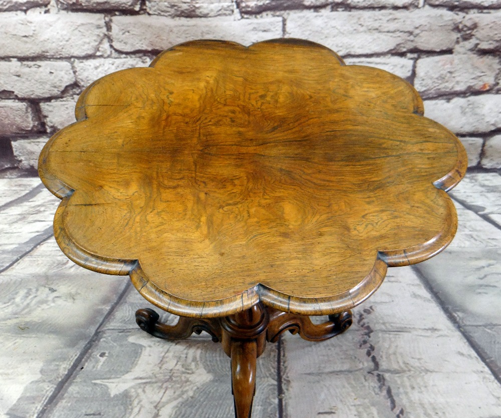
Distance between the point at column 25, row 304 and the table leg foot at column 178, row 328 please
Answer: 0.43 m
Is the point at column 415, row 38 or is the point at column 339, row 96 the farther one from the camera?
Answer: The point at column 415, row 38
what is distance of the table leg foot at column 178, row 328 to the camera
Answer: 1.53 m
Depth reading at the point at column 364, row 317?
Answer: 1.63 m
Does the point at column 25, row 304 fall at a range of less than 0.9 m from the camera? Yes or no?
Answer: No
